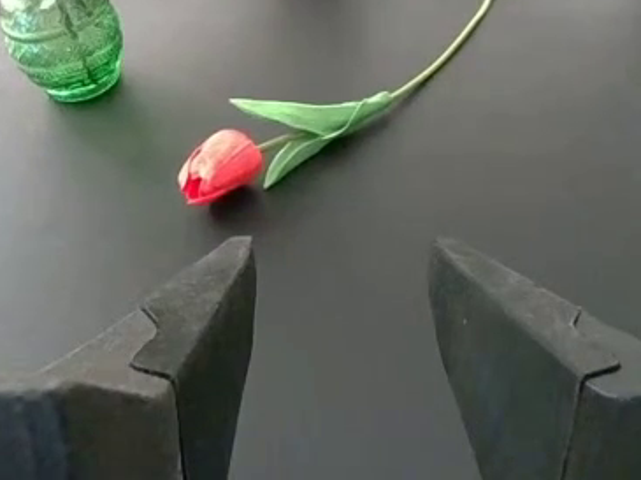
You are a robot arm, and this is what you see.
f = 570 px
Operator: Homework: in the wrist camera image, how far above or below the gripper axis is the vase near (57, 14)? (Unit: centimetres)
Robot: Seen from the wrist camera, the vase near (57, 14) sits off the gripper axis vertically, at 2.4 centimeters up.
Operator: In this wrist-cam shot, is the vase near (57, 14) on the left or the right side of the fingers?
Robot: The side of the gripper that the vase near (57, 14) is on is the left.
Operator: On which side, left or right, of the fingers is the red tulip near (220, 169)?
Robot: With the gripper as reference, the red tulip near (220, 169) sits to the left.
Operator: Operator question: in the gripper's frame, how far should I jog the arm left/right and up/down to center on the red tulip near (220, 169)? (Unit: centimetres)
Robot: The alignment correction needed for the red tulip near (220, 169) in the gripper's frame is 5.0 centimeters left and 4.5 centimeters down.
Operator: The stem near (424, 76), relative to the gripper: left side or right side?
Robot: Relative to the end effector, the stem near (424, 76) falls on the right.
